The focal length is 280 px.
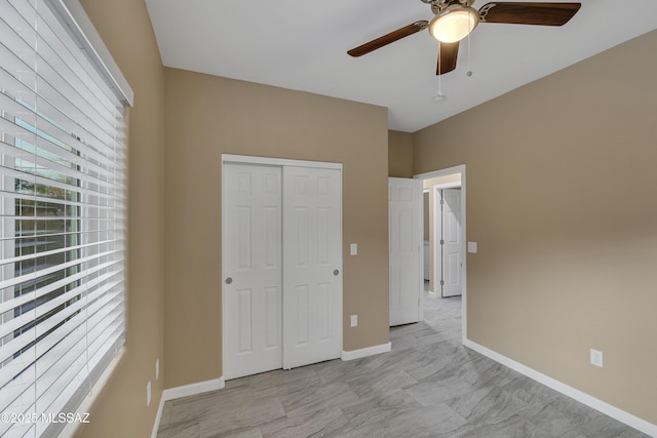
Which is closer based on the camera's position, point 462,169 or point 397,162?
point 462,169

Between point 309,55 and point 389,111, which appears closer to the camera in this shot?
point 309,55

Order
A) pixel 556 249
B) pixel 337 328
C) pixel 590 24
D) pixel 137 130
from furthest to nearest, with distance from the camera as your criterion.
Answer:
pixel 337 328, pixel 556 249, pixel 590 24, pixel 137 130

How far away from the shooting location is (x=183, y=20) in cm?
183

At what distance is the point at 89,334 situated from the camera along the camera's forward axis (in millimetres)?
990

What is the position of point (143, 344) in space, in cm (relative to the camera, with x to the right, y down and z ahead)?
(-106, 72, 163)

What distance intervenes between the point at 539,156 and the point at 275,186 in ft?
8.10

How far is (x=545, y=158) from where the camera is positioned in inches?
101

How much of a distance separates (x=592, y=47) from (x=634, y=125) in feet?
2.15

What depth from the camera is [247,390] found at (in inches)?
95.9

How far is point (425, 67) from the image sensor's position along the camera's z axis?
2395mm

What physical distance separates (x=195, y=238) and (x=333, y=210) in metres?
1.33

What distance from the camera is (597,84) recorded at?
2.21 metres

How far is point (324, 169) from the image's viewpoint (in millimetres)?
2932

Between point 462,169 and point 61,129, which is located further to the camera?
point 462,169

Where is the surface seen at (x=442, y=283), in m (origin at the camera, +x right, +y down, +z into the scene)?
(2.08, 1.18, 5.18)

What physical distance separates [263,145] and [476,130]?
236 centimetres

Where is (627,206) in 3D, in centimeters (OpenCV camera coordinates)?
(216, -9, 205)

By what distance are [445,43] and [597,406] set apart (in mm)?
2891

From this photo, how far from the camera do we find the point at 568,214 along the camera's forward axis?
2.40 meters

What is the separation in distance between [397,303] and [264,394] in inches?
85.1

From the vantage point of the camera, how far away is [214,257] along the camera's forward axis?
248 centimetres

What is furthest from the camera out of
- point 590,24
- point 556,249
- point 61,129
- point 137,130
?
point 556,249
